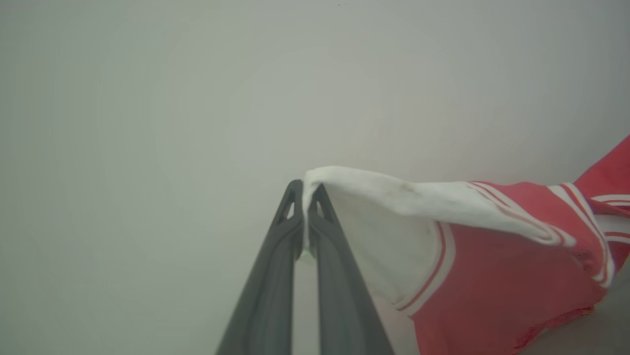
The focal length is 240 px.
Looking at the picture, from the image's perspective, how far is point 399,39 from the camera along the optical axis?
0.353 meters

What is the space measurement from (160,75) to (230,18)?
0.117 m

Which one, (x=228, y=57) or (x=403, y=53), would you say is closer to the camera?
(x=228, y=57)

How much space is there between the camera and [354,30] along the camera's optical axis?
0.341 meters

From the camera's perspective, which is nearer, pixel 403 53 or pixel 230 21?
pixel 230 21

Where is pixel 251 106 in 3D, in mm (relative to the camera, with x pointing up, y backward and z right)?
(88, -335, -89)

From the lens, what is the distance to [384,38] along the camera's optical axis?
13.76 inches

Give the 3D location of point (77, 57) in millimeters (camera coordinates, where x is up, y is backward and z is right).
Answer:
(140, -284, -299)

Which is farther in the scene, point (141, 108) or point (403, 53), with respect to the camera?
point (403, 53)

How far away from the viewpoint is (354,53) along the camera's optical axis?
0.347m

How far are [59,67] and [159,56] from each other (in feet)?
0.409

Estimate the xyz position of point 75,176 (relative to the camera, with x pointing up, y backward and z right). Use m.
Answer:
(-0.009, -0.301, -0.316)

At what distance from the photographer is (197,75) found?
31.4 centimetres

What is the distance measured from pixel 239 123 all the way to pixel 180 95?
0.083 metres

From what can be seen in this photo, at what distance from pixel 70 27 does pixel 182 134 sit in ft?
0.607

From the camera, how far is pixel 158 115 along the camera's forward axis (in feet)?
1.029

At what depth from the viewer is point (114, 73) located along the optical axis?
29.5cm

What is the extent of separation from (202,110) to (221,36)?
0.327 ft

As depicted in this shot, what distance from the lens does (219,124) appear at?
1.088 feet

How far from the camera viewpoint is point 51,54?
27.7 cm

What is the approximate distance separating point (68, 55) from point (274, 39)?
26.0 cm
